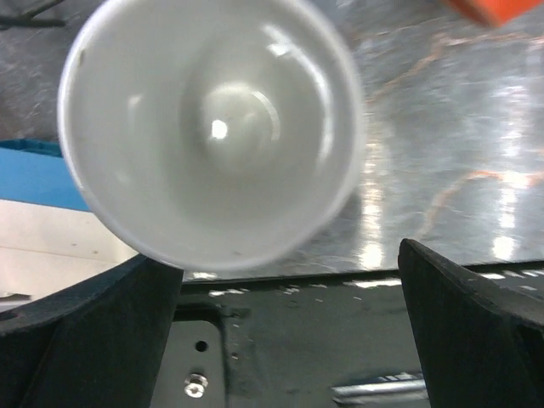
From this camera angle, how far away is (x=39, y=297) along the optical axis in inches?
6.03

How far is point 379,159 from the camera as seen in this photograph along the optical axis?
0.174 m

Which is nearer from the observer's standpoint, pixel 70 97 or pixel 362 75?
pixel 70 97

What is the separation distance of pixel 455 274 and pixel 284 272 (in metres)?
0.097

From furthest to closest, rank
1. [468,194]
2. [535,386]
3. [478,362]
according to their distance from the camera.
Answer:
[468,194] → [478,362] → [535,386]

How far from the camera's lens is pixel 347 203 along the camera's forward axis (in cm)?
17.8

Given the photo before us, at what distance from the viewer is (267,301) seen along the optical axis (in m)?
0.188

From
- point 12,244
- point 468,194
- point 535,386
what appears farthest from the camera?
point 468,194

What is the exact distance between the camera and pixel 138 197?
0.306ft

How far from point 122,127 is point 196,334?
0.126m

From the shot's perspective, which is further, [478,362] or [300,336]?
[300,336]

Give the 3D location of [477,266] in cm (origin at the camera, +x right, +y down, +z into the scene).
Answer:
(11.0, 3.3, 18.8)

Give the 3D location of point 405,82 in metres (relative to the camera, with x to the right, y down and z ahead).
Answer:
(0.062, -0.056, 0.166)

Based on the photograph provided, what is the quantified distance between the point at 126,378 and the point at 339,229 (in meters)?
0.114

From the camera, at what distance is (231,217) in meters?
0.101

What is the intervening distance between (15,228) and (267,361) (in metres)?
0.130

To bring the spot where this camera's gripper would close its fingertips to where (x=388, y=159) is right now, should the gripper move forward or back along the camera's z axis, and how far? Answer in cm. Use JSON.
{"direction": "forward", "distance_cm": 2.5}

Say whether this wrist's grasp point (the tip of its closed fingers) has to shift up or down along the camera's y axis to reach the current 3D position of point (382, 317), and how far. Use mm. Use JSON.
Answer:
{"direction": "down", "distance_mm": 41}

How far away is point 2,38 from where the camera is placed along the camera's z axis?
15.9 cm

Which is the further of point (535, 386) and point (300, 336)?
point (300, 336)

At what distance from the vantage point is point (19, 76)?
0.532 feet

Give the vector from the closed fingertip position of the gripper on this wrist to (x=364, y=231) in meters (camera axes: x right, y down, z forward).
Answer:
(0.038, -0.005, 0.033)

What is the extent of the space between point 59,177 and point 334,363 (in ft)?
0.518

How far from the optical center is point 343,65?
81 mm

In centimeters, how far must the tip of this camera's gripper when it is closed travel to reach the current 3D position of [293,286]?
4.5

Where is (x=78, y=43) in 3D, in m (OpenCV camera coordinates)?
(-0.040, -0.033, 0.078)

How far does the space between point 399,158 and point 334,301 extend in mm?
80
